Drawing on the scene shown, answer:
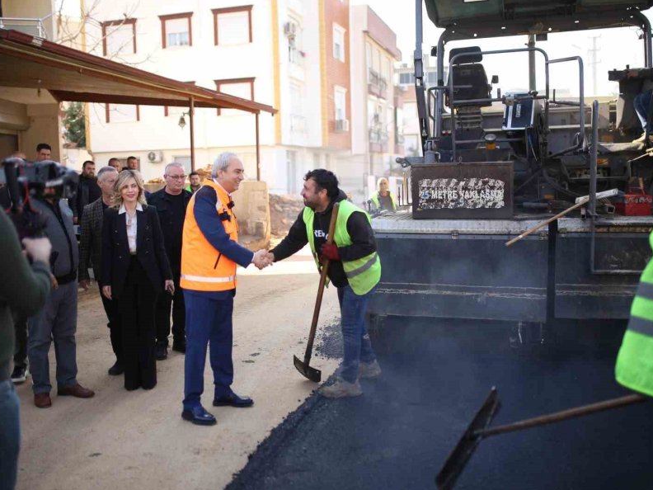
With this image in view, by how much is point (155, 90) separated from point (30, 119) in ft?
13.3

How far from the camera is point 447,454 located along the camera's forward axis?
158 inches

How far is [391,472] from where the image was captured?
3.80 metres

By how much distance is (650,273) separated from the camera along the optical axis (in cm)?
226

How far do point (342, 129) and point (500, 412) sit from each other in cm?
2905

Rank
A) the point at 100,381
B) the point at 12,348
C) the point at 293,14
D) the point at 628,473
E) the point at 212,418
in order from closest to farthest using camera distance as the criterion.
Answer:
the point at 12,348, the point at 628,473, the point at 212,418, the point at 100,381, the point at 293,14

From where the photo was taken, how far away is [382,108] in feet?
131

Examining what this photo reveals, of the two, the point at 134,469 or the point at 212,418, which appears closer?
the point at 134,469

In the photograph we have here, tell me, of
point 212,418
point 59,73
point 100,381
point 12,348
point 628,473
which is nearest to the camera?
point 12,348

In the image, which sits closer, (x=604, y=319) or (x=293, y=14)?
(x=604, y=319)

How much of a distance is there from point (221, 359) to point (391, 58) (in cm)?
3734

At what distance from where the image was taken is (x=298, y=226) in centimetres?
562

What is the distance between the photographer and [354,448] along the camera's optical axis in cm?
416

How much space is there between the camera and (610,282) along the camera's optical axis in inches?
195

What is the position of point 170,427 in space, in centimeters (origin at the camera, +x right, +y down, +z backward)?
(-102, 119, -454)

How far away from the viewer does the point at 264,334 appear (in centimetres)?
723

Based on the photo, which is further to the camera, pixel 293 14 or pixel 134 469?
pixel 293 14

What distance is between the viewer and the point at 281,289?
1030 centimetres

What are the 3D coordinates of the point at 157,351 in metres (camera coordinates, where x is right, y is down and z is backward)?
(-1.54, 0.97, -6.34)

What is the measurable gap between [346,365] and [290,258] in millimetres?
9319

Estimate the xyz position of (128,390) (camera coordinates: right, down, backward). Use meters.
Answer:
(-1.53, 1.12, -5.35)

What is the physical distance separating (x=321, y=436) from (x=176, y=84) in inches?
313

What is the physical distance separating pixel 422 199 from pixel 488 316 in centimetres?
108
